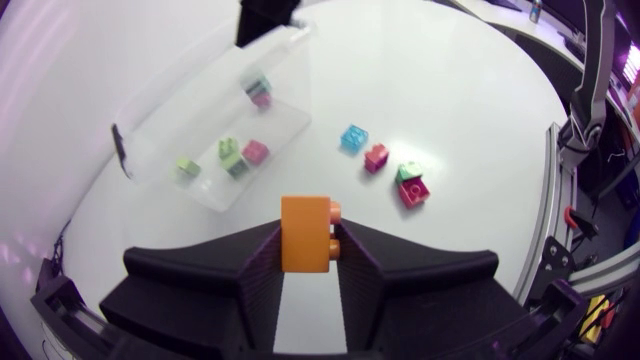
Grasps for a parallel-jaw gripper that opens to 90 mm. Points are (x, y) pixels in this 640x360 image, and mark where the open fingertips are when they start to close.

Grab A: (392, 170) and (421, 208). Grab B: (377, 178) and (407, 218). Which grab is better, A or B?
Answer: A

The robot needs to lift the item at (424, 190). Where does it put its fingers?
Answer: [[392, 193], [427, 181]]

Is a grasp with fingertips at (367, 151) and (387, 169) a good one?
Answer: Yes

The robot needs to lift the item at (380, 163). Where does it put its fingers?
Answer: [[359, 154], [391, 170]]

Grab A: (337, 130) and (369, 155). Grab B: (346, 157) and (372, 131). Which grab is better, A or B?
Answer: B

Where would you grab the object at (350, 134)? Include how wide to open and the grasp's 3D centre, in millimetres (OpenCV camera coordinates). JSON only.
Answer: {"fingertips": [[340, 133], [368, 148]], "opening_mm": 54, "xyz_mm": [69, -35, 351]}

